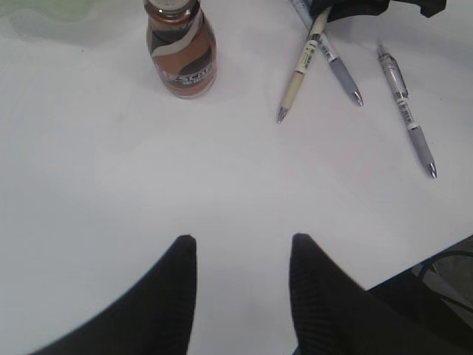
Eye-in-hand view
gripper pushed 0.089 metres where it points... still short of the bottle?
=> Yes.
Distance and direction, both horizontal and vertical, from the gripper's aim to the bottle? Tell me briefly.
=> Move the gripper 0.045 metres left and 0.065 metres up.
